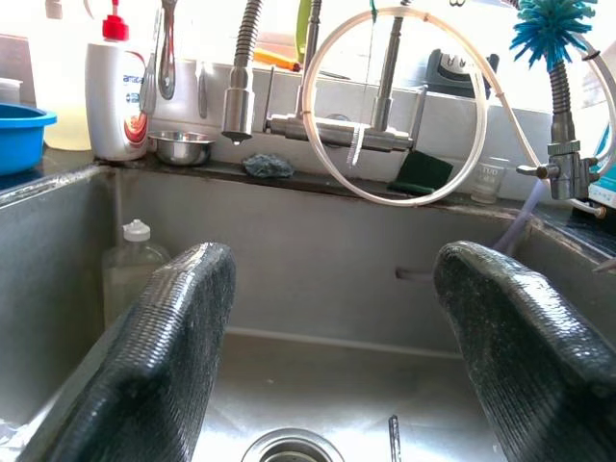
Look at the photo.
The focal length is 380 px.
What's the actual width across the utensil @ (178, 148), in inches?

2.6

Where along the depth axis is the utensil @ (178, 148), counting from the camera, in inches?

18.8

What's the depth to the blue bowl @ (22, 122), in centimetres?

33.8

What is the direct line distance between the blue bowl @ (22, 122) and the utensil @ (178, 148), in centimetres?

16.6

